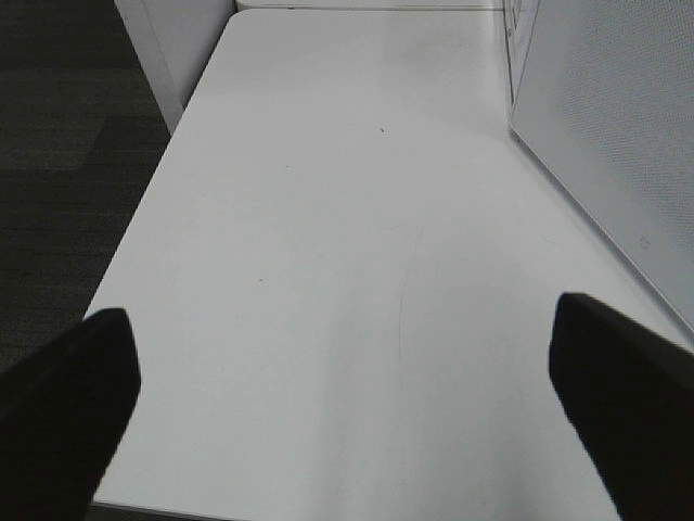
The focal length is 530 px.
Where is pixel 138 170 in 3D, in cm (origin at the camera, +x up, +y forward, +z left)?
(18.5, 151.5, 58.2)

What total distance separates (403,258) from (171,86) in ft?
1.05

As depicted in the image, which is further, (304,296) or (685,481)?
(304,296)

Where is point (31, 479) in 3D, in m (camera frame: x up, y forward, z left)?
(-0.037, 0.083, 0.048)

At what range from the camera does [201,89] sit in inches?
23.44

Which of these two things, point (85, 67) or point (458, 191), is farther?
point (85, 67)

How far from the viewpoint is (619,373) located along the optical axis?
97mm

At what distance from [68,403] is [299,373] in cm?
29.6

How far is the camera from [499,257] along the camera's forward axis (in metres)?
0.43

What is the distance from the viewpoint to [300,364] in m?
0.39

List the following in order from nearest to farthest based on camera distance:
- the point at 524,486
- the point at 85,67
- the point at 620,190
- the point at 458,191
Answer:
the point at 524,486, the point at 620,190, the point at 458,191, the point at 85,67

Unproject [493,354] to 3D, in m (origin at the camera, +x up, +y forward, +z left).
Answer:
(-0.084, 0.383, -0.106)

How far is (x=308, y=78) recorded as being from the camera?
0.60m

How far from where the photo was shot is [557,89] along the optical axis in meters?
0.44

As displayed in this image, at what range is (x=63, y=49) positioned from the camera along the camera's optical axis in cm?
193.6

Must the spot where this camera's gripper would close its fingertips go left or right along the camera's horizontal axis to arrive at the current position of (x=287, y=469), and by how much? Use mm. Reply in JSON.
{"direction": "left", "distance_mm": 36}

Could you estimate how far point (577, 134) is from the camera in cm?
42.5

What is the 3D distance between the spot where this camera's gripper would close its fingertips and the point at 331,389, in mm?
264

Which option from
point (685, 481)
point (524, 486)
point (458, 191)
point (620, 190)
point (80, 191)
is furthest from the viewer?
point (80, 191)

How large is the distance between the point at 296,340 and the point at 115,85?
5.458 feet

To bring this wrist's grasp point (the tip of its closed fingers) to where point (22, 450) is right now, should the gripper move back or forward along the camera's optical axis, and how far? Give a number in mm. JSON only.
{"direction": "back", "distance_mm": 40}

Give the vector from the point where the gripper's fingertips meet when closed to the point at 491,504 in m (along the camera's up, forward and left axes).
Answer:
(-0.129, 0.204, -0.088)

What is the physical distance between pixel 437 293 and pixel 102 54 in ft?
6.17

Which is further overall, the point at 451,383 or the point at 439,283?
the point at 439,283

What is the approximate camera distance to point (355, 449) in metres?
0.35

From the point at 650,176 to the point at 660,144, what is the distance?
0.03m

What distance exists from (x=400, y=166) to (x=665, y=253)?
0.23 m
